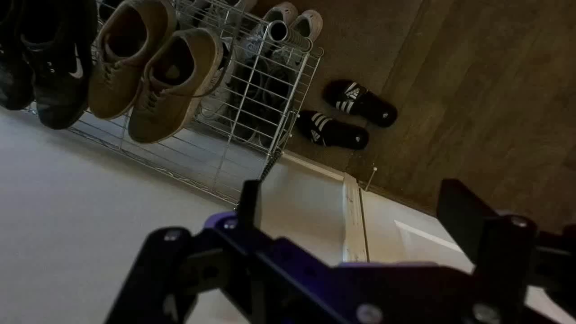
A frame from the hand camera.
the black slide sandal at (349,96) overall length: 0.257 m
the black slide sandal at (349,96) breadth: 0.091 m
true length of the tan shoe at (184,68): 0.237 m
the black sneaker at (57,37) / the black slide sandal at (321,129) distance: 0.761 m
